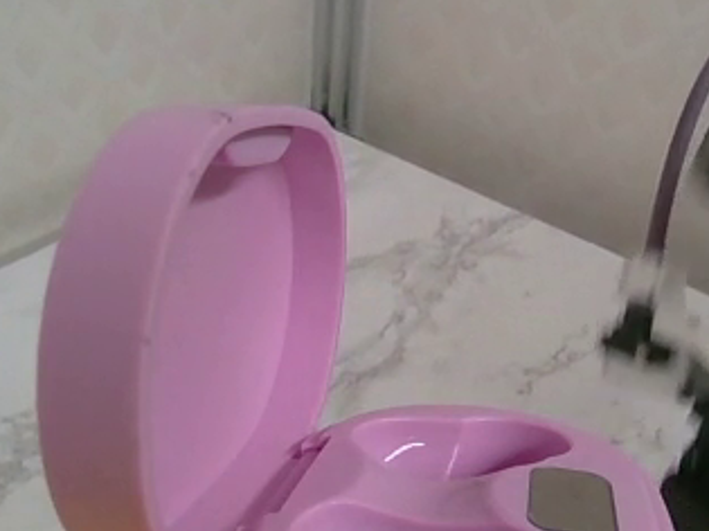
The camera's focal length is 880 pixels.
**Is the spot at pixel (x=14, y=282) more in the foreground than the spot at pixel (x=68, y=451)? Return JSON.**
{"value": false}

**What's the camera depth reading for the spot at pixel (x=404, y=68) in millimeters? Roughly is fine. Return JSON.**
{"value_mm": 852}

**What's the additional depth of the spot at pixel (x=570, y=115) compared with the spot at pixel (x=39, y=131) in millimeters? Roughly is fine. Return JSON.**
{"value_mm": 102}

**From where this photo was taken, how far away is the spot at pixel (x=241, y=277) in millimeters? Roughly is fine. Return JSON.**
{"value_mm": 121}

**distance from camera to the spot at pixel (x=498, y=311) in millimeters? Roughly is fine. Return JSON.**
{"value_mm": 631}

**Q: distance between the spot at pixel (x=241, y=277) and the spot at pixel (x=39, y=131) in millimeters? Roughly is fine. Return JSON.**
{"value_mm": 583}

